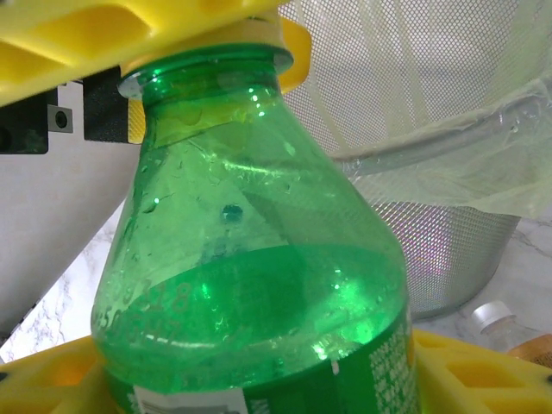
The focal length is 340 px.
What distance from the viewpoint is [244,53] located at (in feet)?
0.215

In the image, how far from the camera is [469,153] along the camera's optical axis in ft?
0.407

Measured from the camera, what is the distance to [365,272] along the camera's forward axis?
5.9 cm

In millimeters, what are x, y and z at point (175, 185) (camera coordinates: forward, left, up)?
(63, 19, 5)

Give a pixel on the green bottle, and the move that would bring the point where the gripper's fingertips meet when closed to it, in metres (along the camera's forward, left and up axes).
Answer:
[251, 260], offset (-0.038, 0.005, 0.028)

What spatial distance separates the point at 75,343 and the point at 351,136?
378 mm

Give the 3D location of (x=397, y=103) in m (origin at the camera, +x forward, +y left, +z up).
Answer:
(0.380, -0.136, 0.120)

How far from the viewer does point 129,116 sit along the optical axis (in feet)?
0.369

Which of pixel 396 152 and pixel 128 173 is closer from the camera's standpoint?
pixel 396 152

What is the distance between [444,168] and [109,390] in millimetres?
125

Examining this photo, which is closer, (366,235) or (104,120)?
(366,235)

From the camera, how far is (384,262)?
63 millimetres

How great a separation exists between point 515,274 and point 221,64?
0.387 meters

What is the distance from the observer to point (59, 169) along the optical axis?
2.035ft

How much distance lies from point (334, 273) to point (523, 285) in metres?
0.369

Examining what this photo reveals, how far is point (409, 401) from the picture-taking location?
0.199 ft

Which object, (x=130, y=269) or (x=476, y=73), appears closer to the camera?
(x=130, y=269)

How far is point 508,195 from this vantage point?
0.555 feet
